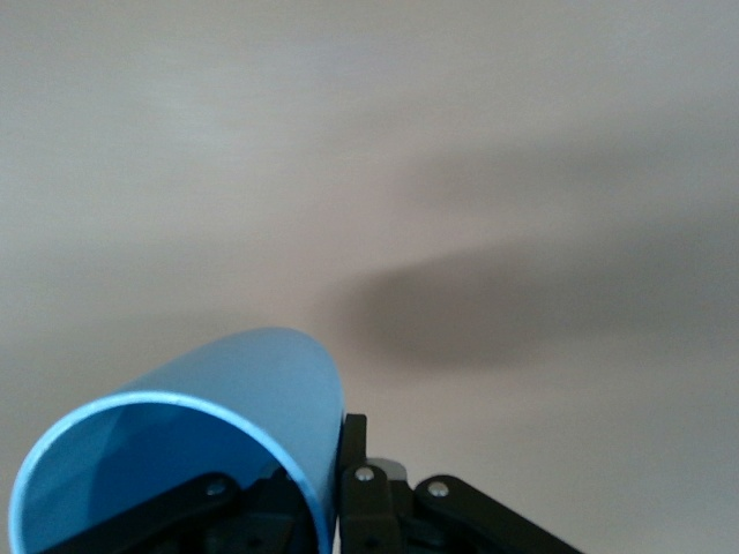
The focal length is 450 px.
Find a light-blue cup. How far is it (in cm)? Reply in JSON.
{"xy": [249, 403], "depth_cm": 10.9}
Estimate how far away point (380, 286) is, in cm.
27.1
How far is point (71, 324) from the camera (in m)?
0.295
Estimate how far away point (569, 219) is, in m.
0.250
